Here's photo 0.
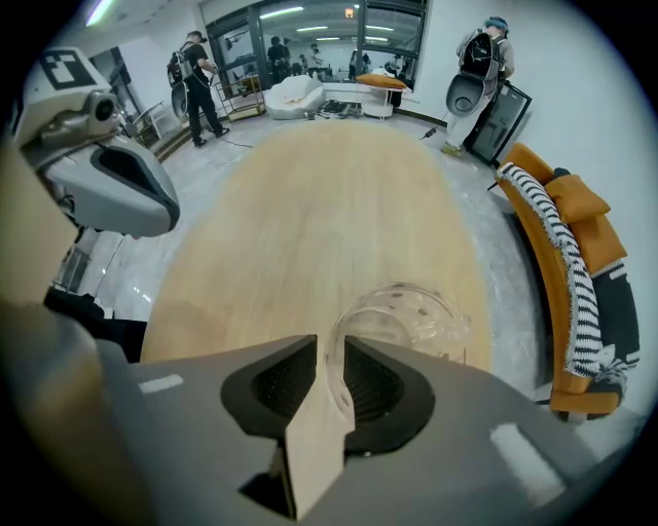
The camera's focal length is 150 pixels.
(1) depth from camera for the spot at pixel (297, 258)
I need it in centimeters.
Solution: about 19.0 cm
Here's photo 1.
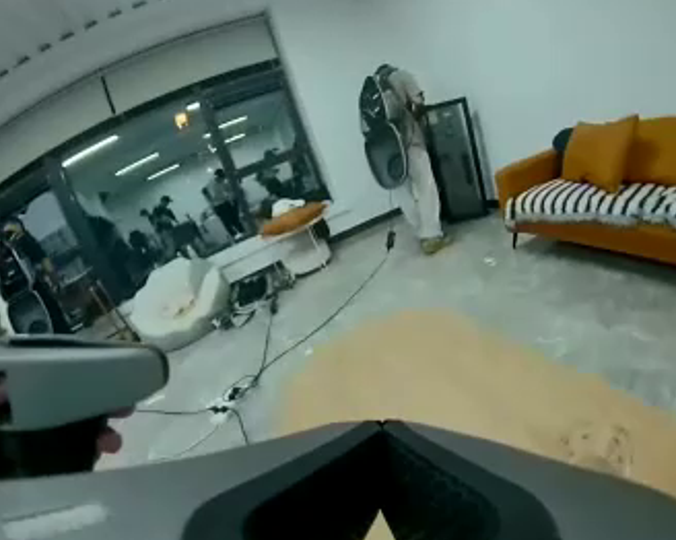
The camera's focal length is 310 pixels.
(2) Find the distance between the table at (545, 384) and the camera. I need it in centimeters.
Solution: about 42.3 cm
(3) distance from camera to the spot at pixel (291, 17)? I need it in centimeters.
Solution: about 248.9 cm
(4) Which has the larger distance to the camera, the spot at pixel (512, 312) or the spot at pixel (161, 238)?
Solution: the spot at pixel (161, 238)
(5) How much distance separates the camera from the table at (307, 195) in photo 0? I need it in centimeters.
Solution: about 24.1 cm
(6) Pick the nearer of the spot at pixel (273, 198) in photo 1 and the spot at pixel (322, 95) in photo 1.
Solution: the spot at pixel (322, 95) in photo 1
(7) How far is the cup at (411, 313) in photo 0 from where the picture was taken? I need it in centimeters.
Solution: about 12.3 cm
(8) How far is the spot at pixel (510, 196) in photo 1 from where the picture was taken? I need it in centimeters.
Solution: about 153.8 cm
